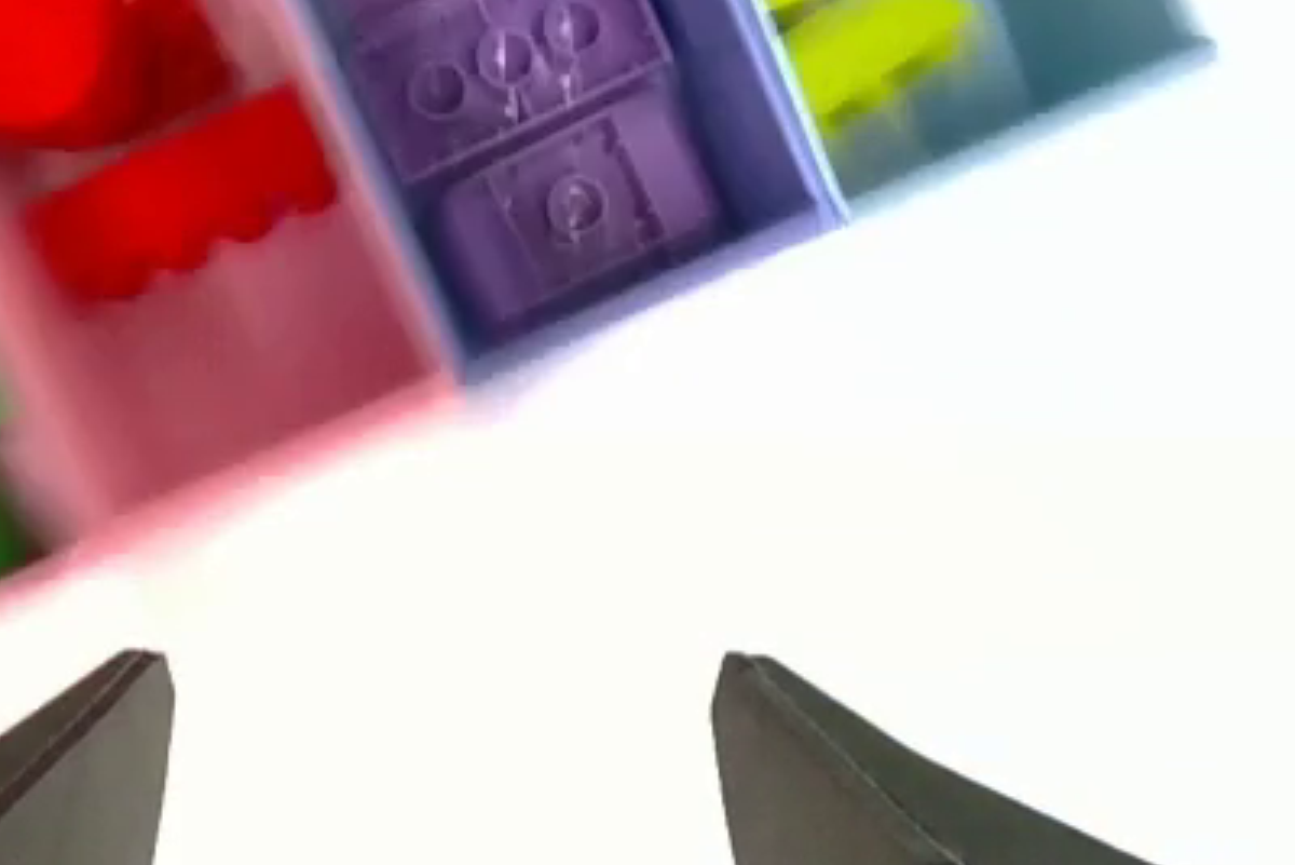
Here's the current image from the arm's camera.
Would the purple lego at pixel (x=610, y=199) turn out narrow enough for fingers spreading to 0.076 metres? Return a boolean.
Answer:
True
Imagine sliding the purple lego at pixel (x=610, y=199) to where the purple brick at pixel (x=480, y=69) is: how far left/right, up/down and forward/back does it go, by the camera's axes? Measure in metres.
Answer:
Left: 0.028 metres; up: 0.027 metres; back: 0.006 metres.
